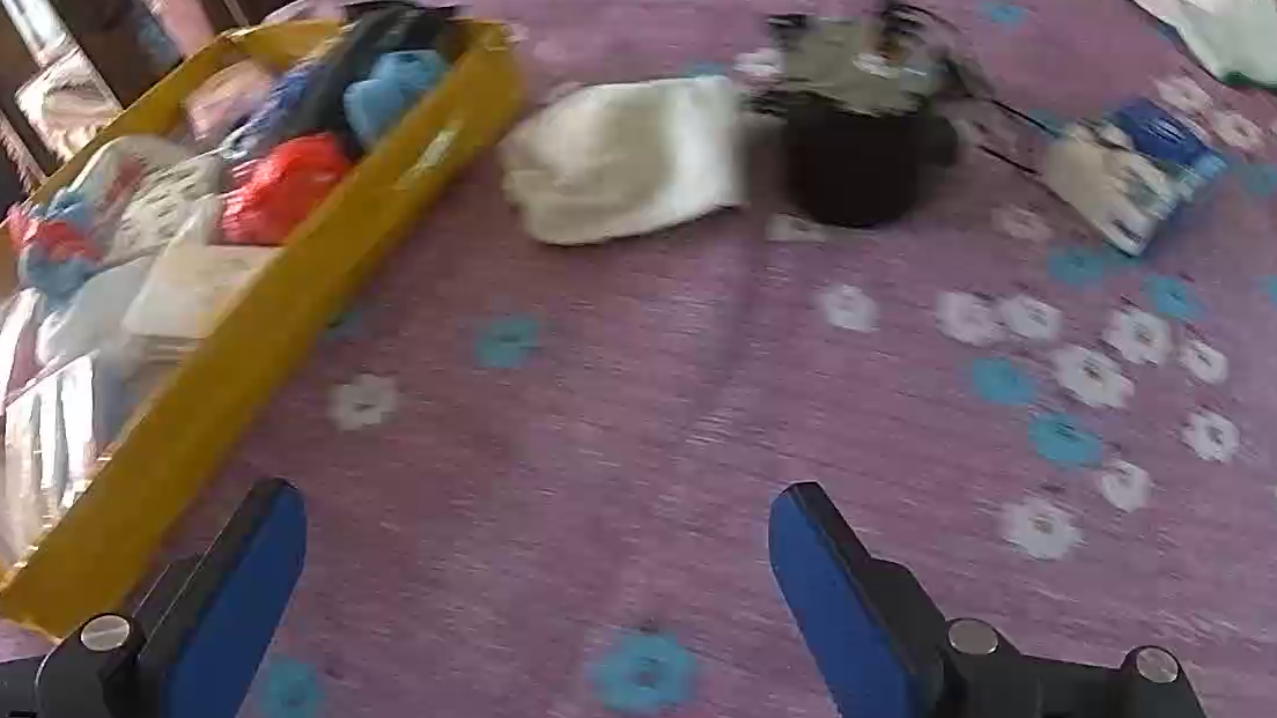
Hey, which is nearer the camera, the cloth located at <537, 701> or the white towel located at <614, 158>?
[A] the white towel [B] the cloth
[B]
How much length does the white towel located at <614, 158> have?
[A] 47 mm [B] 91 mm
[B]
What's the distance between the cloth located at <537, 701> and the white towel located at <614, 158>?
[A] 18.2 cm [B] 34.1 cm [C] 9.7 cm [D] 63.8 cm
[A]
